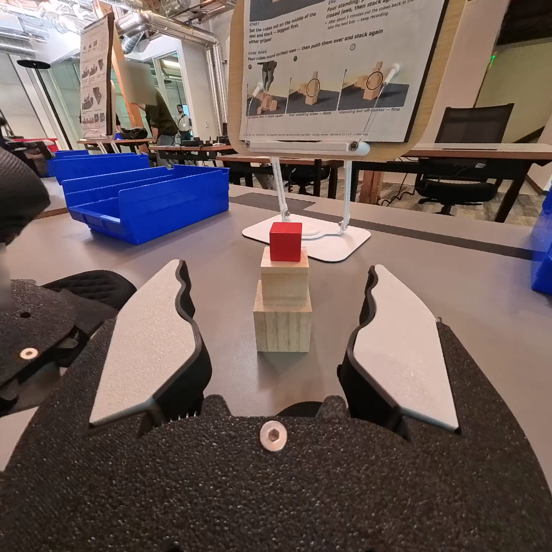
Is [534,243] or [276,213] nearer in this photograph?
[534,243]

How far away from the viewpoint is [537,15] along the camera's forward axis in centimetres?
395.1

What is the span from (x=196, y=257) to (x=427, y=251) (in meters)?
0.395

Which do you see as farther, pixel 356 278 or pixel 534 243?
pixel 534 243

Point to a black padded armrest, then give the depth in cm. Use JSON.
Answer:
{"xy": [89, 286], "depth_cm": 29.4}

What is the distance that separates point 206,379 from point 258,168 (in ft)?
7.993

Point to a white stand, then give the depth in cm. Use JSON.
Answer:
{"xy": [328, 242], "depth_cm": 42.8}

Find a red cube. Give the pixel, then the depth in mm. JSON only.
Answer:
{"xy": [285, 242], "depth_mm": 182}

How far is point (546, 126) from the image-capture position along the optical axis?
3.770m

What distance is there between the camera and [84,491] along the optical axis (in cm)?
4.4

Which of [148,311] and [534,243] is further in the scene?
[534,243]

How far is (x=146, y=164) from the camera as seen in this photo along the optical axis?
2.873 ft

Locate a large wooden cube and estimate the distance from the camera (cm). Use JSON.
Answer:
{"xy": [282, 327], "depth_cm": 20.6}

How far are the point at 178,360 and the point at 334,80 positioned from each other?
399mm

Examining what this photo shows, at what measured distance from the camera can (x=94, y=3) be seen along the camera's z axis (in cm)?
359.0

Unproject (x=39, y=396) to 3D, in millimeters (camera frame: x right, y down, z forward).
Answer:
(-116, 59, 114)

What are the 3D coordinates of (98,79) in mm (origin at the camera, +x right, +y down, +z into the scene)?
(-768, -850, 1003)

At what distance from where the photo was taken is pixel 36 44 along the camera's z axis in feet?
15.203

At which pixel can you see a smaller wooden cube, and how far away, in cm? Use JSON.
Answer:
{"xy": [284, 279], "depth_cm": 18.9}

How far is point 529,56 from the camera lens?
4.021 m

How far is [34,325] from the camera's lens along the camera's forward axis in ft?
0.406

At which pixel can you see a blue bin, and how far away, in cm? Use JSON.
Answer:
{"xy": [143, 203], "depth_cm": 42.0}

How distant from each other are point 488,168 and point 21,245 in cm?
203.4
